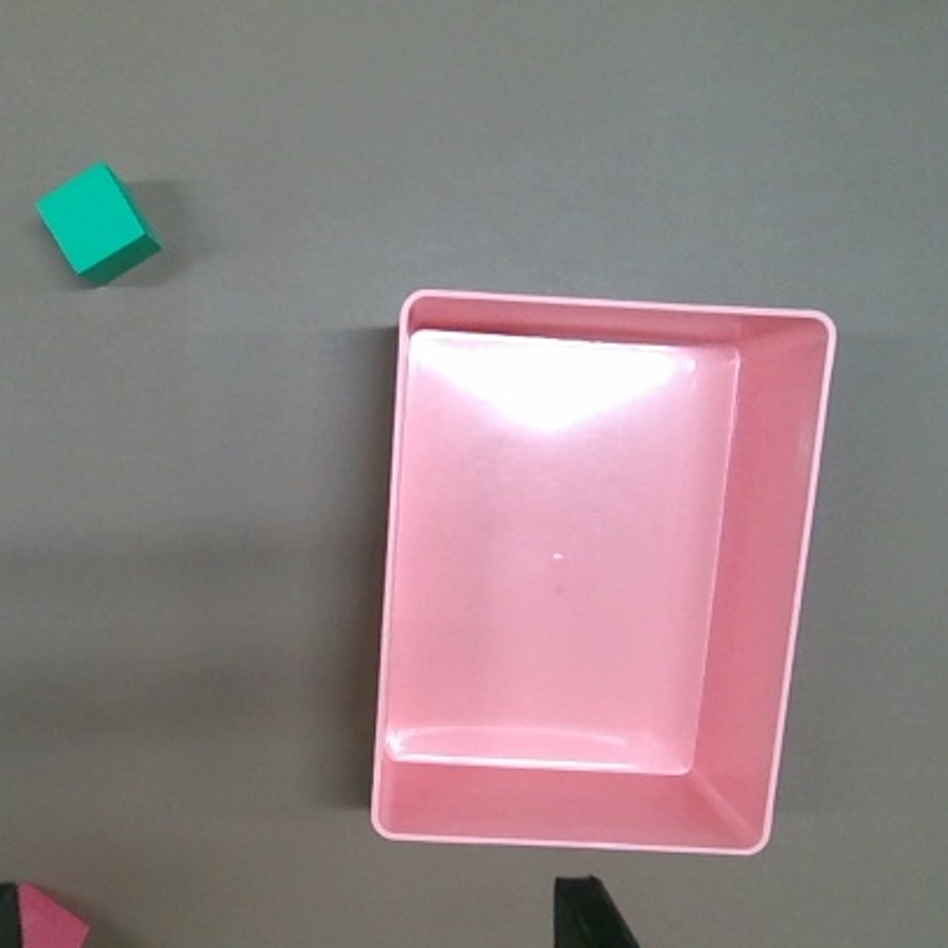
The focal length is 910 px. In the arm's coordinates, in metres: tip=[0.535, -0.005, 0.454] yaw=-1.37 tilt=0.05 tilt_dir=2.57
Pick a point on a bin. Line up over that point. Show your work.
Bin: at (612, 314)
Where the gripper would land: (347, 551)
Offset right in the image ≈ 0.158 m
Offset up in the image ≈ 0.146 m
Image right, in the arm's axes = (cos(yaw), sin(yaw)) = (cos(-1.37), sin(-1.37)) = (0.199, -0.980)
Image up, in the arm's axes = (-sin(yaw), cos(yaw)) = (0.980, 0.199)
Move = offset right × image right + offset up × image up = 0.158 × (0.199, -0.980) + 0.146 × (0.980, 0.199) = (0.175, -0.126) m
Target = tip + move = (0.535, -0.005) + (0.175, -0.126) = (0.710, -0.131) m
Distance to move = √(0.175² + (-0.126)²) = 0.216 m
Already lined up (within 0.02 m)? 0.216 ≥ 0.02, so no
